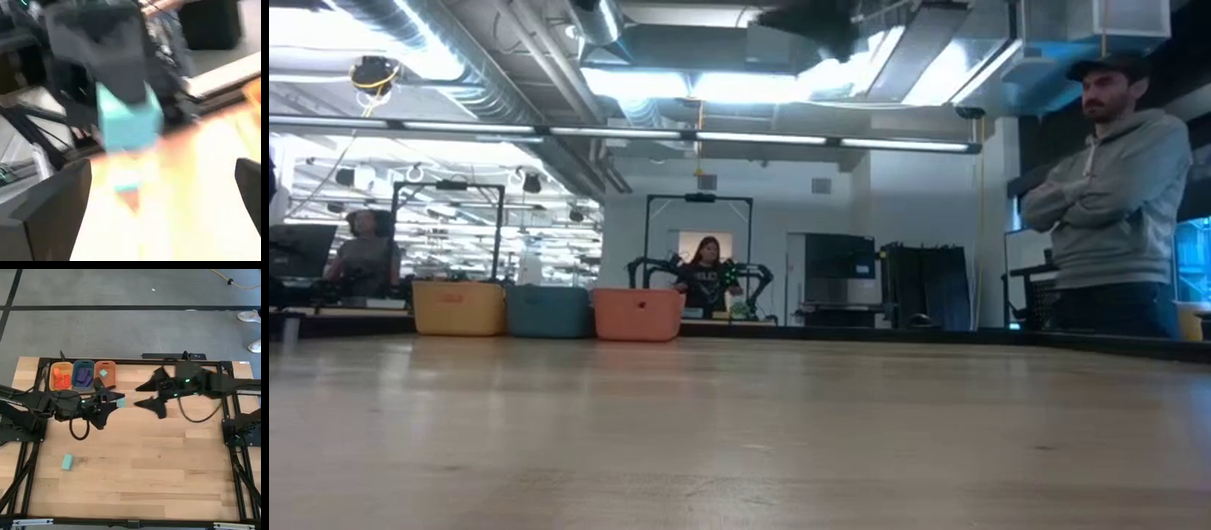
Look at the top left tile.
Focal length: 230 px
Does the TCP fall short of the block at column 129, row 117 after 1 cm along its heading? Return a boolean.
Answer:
true
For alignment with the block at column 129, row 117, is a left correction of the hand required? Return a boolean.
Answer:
true
